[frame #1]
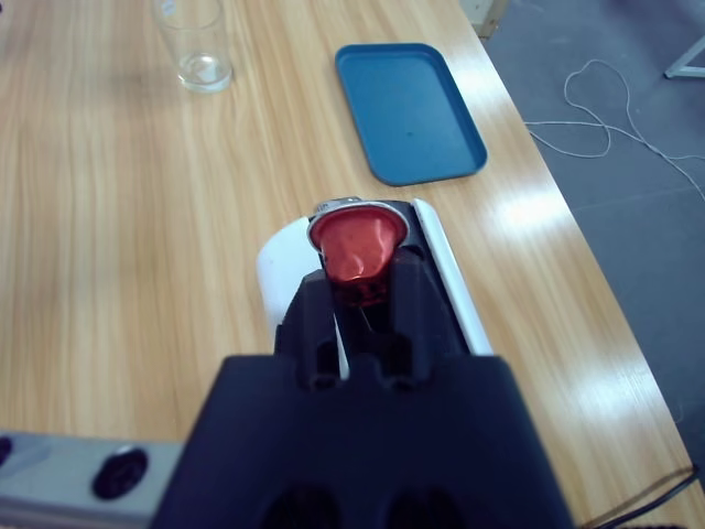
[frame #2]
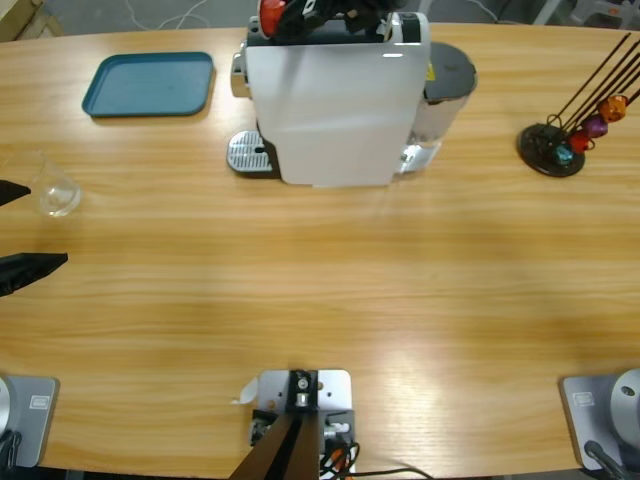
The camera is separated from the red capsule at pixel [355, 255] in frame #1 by 107 mm.
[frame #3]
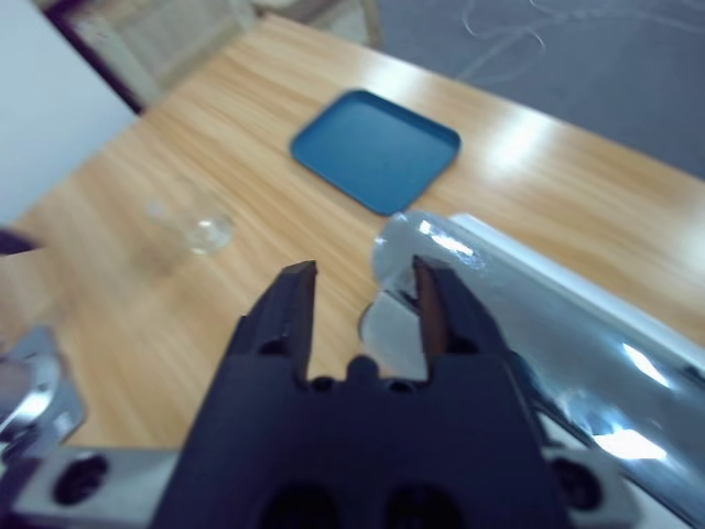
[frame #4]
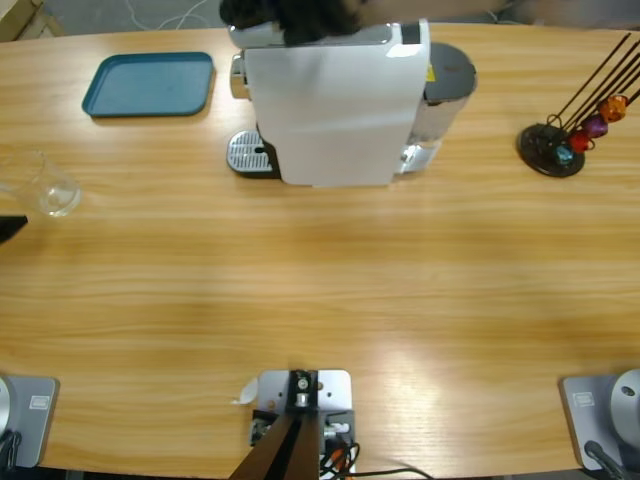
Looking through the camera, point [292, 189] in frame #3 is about 494 mm away.
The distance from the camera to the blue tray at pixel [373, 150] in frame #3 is 489 mm.
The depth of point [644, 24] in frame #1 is 2114 mm.
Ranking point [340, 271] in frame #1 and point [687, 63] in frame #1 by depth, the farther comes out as point [687, 63] in frame #1.
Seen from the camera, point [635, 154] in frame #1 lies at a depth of 1645 mm.
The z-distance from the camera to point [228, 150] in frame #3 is 558 mm.
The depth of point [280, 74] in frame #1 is 445 mm.
